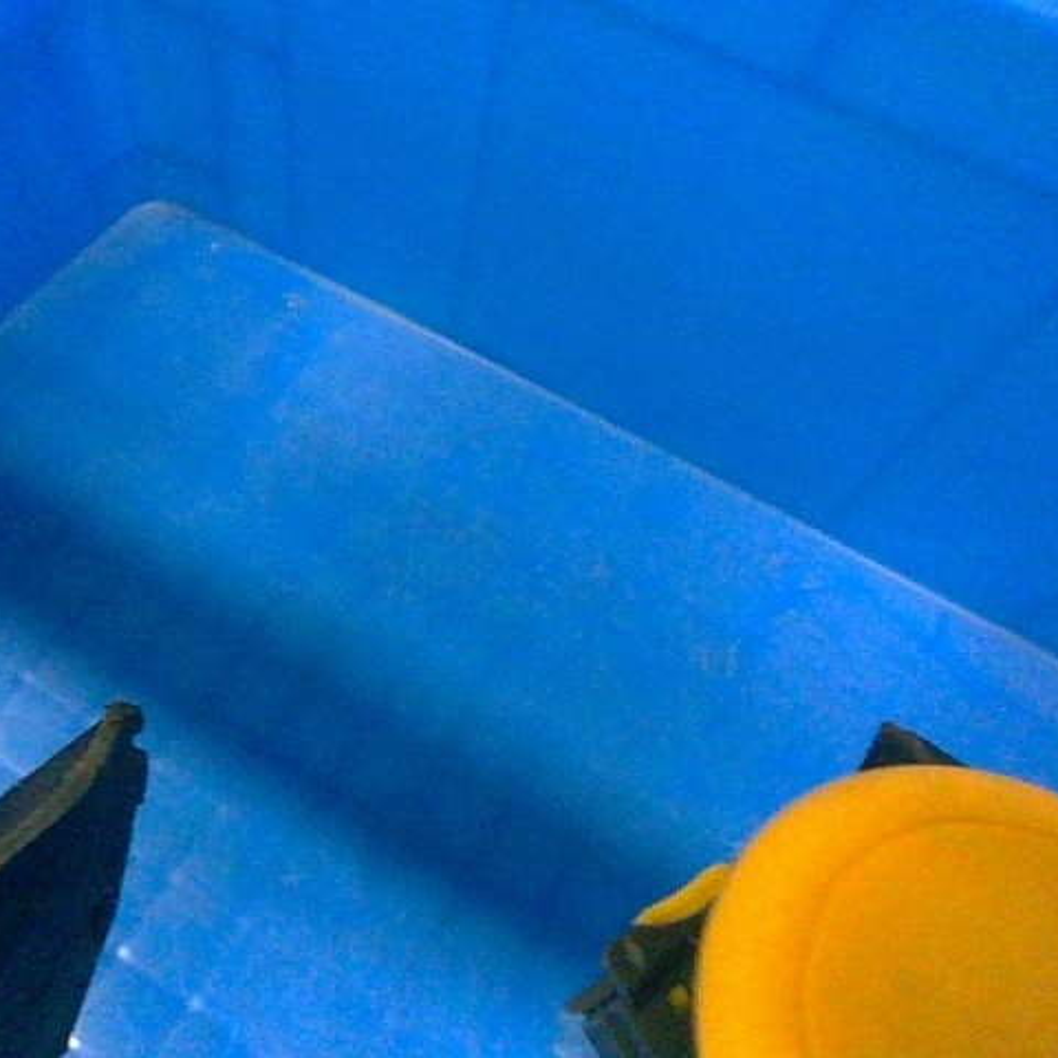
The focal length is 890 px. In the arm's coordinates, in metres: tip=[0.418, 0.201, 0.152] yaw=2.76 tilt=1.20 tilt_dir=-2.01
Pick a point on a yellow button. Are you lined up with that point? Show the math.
Yellow button: at (913, 929)
Going straight down, the gripper lands at: (365, 1006)
Gap right in the picture ~ 0.023 m
Gap up in the picture ~ -0.026 m, ignoring height (the point only appears above the landing spot because of the viewpoint)
Picture right, in the arm's axes = (cos(yaw), sin(yaw)) = (cos(2.76), sin(2.76)) = (-0.928, 0.372)
Picture up, in the arm's axes = (-sin(yaw), cos(yaw)) = (-0.372, -0.928)
Move = gap right * picture right + gap up * picture up = 0.023 * (-0.928, 0.372) + (-0.026) * (-0.372, -0.928) = (-0.012, 0.033) m
Target = tip + move = (0.418, 0.201) + (-0.012, 0.033) = (0.406, 0.234) m
Length of the move = sqrt((-0.012)**2 + 0.033**2) = 0.035 m
Lined up (within 0.02 m)? 0.035 >= 0.02, so no
